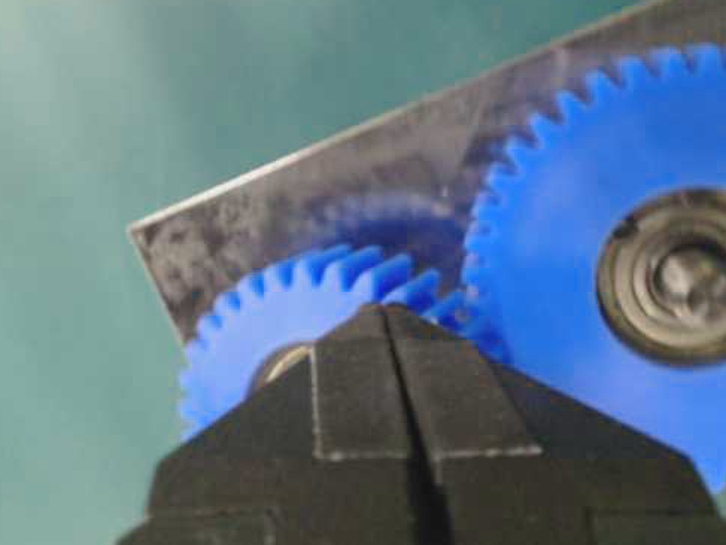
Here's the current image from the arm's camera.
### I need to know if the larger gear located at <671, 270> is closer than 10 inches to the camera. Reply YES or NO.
YES

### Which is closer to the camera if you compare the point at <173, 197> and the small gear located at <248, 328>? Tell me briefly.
the small gear located at <248, 328>

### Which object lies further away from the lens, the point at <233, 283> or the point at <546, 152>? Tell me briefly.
Probably the point at <233, 283>.

